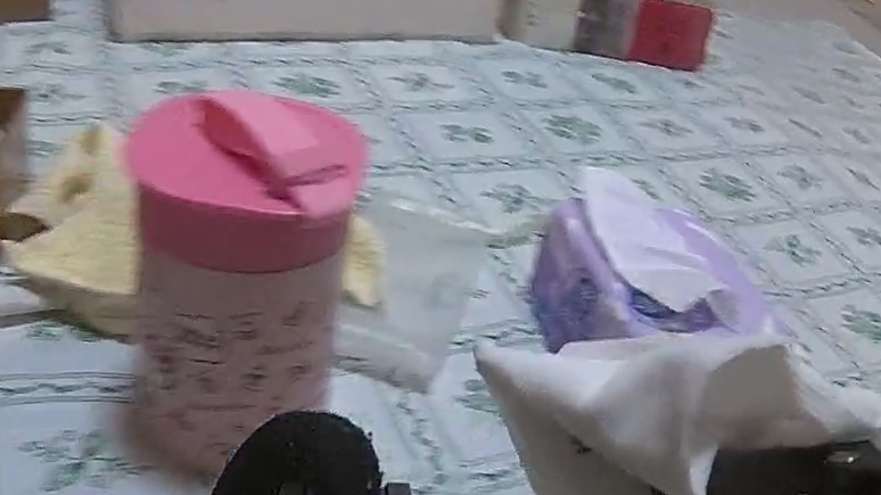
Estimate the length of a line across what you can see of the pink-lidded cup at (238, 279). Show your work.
Actual size ~ 7.3 cm
Endpoints: (139, 285), (340, 274)
Size in the image = sqrt((340 - 139)**2 + (285 - 274)**2) = 201 px
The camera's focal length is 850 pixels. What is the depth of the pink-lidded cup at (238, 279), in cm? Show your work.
Distance from the camera = focal length * actual size / size in the image = 850 * 7.3 / 201 = 30.9 cm
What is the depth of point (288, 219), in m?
0.271
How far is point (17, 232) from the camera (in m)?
0.418
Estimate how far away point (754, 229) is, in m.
0.579
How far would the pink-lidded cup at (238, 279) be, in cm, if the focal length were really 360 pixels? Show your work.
Distance from the camera = focal length * actual size / size in the image = 360 * 7.3 / 201 = 13.1 cm
